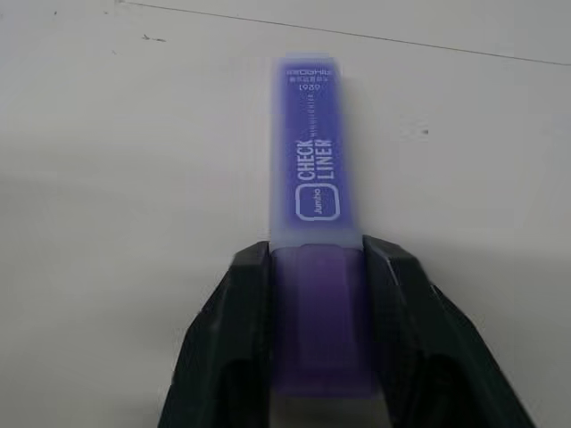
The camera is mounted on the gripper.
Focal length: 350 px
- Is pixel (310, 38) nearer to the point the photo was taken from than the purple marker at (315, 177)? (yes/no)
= No.
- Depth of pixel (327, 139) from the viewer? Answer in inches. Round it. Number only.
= 4
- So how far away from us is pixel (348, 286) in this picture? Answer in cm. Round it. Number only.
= 8
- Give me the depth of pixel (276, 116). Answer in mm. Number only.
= 111
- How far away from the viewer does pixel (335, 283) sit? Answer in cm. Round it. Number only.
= 8
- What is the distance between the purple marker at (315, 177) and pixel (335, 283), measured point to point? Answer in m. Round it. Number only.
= 0.03
